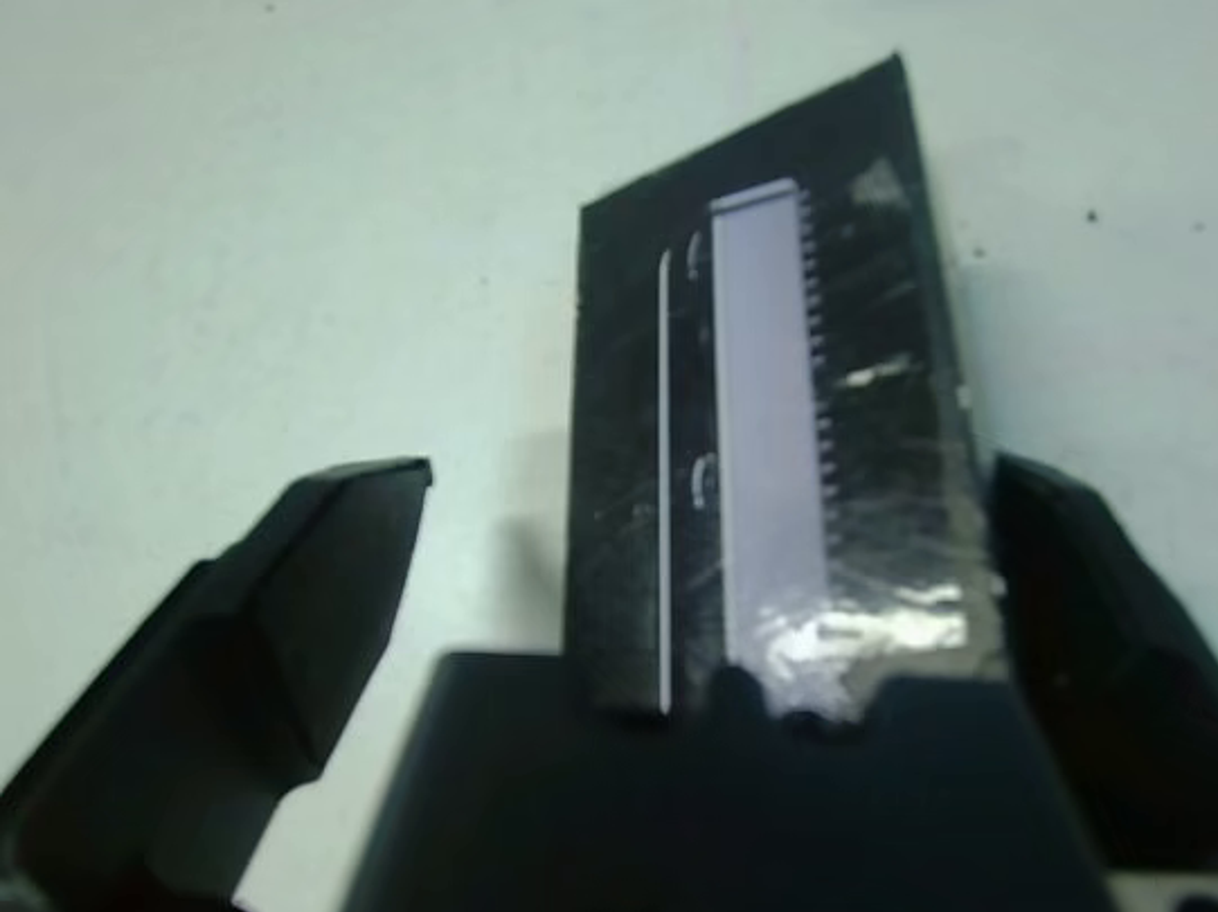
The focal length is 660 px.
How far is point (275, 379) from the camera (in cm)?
14.5
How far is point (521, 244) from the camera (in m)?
0.140
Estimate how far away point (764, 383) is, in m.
0.098
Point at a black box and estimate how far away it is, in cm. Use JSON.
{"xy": [777, 519], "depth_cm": 9.1}
